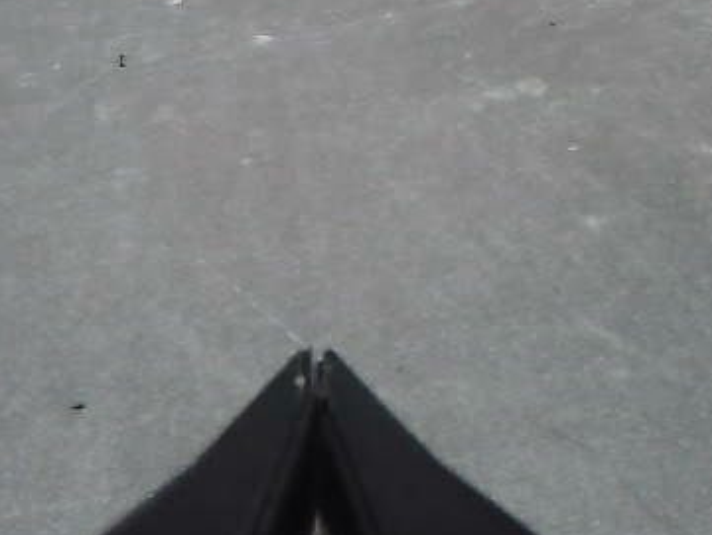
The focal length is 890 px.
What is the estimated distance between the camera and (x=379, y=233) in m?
0.34

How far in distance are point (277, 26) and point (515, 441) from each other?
30.5 cm

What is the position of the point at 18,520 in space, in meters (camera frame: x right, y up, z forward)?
(-0.091, -0.068, 0.243)

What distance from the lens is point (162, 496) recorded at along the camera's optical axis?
0.09m

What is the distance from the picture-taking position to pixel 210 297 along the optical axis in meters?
0.31

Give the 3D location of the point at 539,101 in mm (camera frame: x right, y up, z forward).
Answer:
(86, 78, 419)

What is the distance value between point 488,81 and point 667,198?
0.12 m

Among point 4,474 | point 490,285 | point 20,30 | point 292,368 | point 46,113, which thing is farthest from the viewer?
point 20,30

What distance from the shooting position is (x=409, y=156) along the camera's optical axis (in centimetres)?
38.4

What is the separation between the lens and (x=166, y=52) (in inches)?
18.40

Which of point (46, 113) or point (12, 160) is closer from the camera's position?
point (12, 160)

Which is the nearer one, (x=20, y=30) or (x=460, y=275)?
(x=460, y=275)

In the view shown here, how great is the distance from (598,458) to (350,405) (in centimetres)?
16.5

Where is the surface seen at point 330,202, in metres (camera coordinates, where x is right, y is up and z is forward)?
(-0.010, 0.026, 0.358)

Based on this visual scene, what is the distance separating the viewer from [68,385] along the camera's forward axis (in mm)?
281

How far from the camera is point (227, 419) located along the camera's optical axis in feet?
0.88

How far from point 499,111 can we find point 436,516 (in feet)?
1.13

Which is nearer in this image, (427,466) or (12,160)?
(427,466)

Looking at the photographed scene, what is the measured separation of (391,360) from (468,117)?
6.31 inches

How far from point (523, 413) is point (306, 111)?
198mm

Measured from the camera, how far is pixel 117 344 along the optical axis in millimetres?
295

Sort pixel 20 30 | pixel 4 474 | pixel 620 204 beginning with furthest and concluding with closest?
1. pixel 20 30
2. pixel 620 204
3. pixel 4 474

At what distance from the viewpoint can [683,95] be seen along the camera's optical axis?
0.42 m
